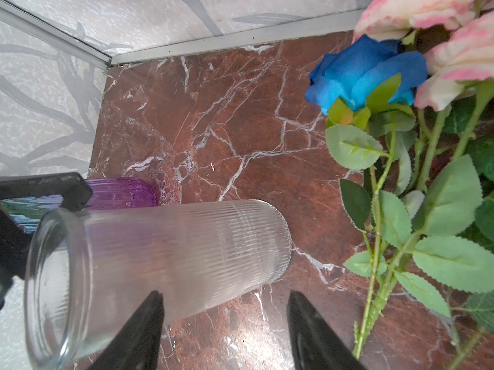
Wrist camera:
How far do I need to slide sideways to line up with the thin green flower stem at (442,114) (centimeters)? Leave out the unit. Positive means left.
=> -16.0
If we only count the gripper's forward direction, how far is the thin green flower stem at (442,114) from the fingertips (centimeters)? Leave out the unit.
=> 9.7
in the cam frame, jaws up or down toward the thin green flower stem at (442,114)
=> up
